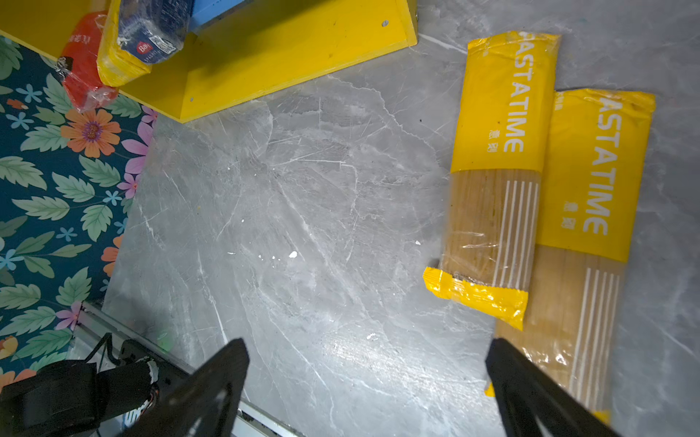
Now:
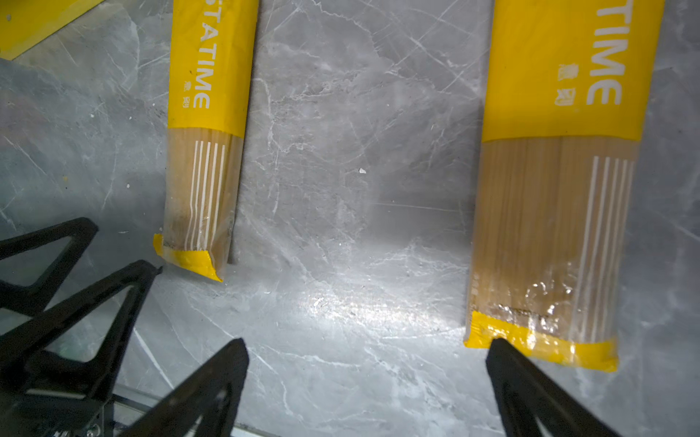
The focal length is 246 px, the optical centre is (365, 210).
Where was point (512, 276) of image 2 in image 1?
[525, 343]
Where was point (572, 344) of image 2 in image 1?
hidden
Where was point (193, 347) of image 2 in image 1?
[265, 354]
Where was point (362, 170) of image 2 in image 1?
[418, 242]
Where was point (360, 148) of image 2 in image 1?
[418, 226]
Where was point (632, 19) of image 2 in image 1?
[615, 182]
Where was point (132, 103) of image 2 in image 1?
[258, 165]
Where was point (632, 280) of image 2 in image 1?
[627, 368]
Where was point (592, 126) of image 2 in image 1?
[587, 247]
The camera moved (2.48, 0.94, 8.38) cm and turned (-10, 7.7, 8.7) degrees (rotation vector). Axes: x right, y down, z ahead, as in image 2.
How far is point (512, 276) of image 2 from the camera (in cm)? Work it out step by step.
Match in image 1: (525, 343)
Lens distortion: small, but non-square pixels can throw off triangulation
Depth ≈ 14.9 cm
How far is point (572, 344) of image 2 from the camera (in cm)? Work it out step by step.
Match in image 1: hidden, so can't triangulate
Depth ≈ 13.8 cm
